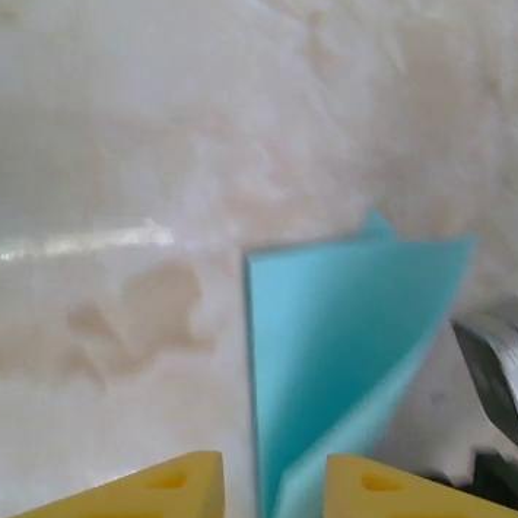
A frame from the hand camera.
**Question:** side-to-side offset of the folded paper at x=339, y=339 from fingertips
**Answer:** Looks like 2.2 centimeters right.

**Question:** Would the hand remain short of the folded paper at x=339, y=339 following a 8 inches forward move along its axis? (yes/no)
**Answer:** no

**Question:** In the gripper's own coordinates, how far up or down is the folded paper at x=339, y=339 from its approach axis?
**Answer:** The gripper should go 3.8 centimeters down.

